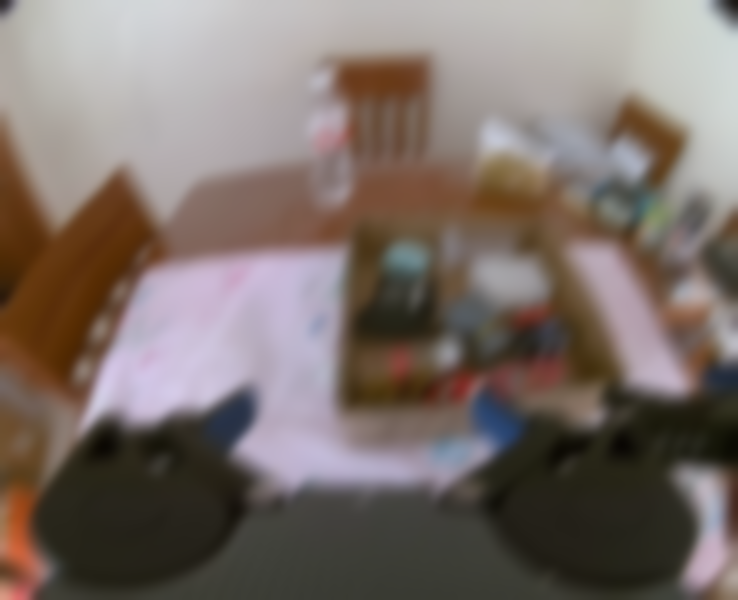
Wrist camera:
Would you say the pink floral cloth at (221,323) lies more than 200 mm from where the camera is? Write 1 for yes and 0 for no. 1
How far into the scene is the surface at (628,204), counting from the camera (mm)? 444 mm
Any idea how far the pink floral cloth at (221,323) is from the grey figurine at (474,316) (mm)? 289 mm
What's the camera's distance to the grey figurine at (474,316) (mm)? 314 mm
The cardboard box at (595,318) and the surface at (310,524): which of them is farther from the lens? the cardboard box at (595,318)
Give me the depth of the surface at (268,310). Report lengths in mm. 401 mm
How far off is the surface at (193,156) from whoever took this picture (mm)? 1201 mm
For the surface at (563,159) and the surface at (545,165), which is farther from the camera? the surface at (563,159)
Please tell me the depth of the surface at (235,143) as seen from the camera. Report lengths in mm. 1185 mm
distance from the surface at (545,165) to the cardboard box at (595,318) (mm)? 311 mm
